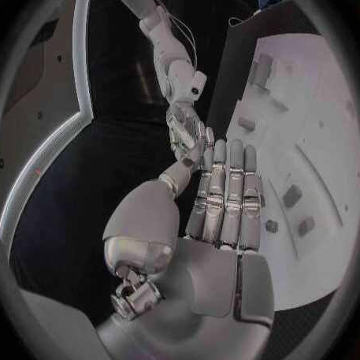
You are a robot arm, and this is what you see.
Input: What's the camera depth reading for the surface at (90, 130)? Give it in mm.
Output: 1171
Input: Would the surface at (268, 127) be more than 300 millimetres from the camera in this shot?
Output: Nope
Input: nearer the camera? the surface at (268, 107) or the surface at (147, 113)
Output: surface at (268, 107)
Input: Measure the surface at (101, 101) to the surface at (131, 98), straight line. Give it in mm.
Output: 538
